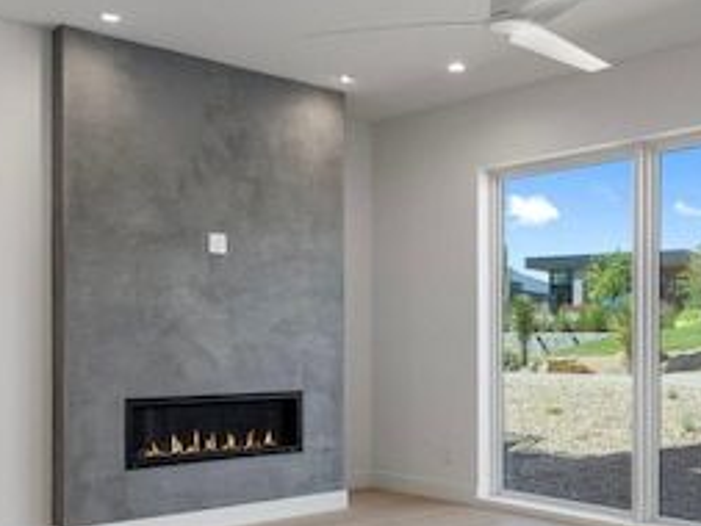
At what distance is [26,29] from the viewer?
4.95m

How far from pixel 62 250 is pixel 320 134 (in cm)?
205

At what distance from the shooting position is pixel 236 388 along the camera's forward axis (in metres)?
5.42

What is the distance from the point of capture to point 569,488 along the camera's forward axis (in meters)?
5.71

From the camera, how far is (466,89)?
241 inches

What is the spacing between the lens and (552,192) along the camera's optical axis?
19.9 feet

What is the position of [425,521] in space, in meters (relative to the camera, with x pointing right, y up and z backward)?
(0.49, -1.69, -5.46)

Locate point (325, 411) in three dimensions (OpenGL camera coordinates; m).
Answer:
(-0.17, -1.04, -5.90)

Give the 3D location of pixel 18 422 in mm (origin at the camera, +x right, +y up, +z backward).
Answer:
(-1839, -891, -4676)

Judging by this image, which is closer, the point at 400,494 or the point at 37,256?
the point at 37,256

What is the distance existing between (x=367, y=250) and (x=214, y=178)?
1.82 metres

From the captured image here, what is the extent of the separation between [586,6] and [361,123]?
2667 mm

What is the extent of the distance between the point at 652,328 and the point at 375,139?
274 centimetres

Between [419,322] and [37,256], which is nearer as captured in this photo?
[37,256]

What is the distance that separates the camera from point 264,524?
5369 millimetres

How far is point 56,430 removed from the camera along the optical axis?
4.74 m

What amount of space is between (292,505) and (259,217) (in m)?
1.92

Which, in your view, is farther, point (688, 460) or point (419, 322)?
point (419, 322)

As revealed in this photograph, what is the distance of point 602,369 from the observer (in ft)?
18.5

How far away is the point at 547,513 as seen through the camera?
5.58m

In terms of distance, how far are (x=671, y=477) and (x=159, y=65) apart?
396 centimetres
